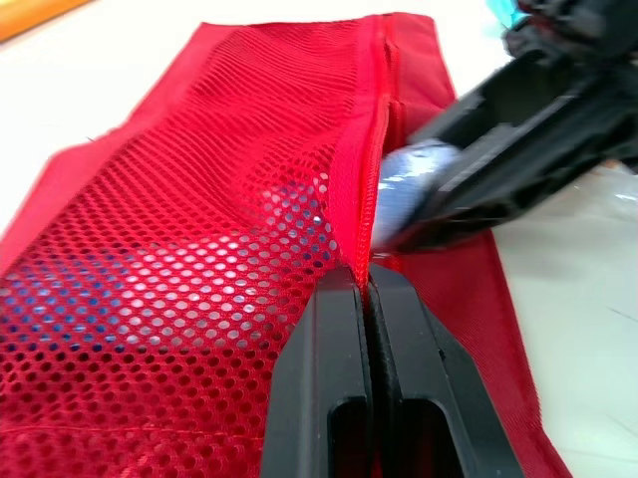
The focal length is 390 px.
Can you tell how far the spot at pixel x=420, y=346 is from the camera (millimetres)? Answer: Approximately 64 millimetres.
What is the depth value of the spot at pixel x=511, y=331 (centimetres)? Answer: Approximately 11.6 centimetres.
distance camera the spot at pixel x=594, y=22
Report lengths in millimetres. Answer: Approximately 104 millimetres.
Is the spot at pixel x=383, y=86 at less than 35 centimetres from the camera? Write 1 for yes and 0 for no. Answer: 1
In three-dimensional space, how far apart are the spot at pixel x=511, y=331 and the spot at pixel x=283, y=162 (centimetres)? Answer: Approximately 10.0 centimetres.
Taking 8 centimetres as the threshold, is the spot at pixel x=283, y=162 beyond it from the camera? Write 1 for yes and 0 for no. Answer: 1
